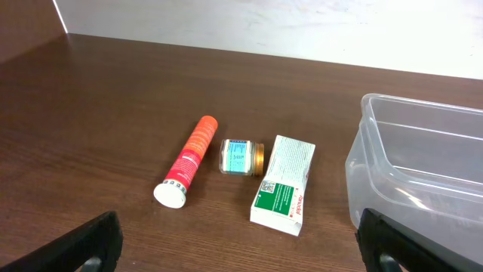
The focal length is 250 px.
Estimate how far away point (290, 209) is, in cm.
24.0
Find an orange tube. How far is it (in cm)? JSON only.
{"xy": [189, 160], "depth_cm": 28.3}
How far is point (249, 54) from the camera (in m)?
0.591
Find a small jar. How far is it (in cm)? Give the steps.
Location: (241, 157)
Endpoints: (221, 156), (263, 159)
Apparent size = √((263 − 221)² + (159 − 156)²) = 42 px
Actual size ≈ 5.1 cm
Depth = focal length × actual size / apparent size = 250 × 5.1 / 42 = 30.4 cm
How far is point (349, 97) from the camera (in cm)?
46.9
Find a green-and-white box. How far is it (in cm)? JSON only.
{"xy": [284, 185], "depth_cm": 25.9}
